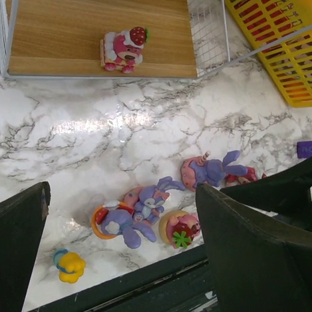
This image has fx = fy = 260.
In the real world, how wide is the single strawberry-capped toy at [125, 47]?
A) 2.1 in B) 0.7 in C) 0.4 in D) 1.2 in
A
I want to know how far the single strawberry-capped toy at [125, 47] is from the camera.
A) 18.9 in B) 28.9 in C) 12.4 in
C
